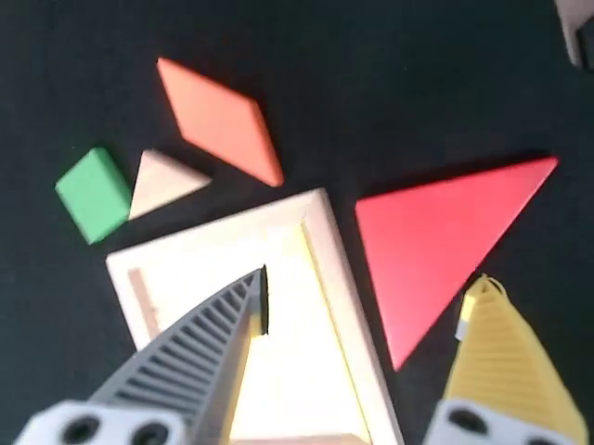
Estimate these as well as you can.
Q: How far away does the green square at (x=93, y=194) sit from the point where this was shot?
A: Relative to the camera, the green square at (x=93, y=194) sits at a depth of 0.215 m.
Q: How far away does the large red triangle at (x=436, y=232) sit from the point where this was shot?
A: Relative to the camera, the large red triangle at (x=436, y=232) sits at a depth of 0.158 m.
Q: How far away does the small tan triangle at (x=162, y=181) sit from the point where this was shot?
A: Relative to the camera, the small tan triangle at (x=162, y=181) sits at a depth of 0.198 m.
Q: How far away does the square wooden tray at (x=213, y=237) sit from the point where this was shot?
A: Relative to the camera, the square wooden tray at (x=213, y=237) sits at a depth of 0.194 m.
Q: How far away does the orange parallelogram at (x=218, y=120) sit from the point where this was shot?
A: Relative to the camera, the orange parallelogram at (x=218, y=120) sits at a depth of 0.180 m.
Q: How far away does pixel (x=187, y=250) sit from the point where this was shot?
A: Relative to the camera, pixel (x=187, y=250) sits at a depth of 0.202 m.
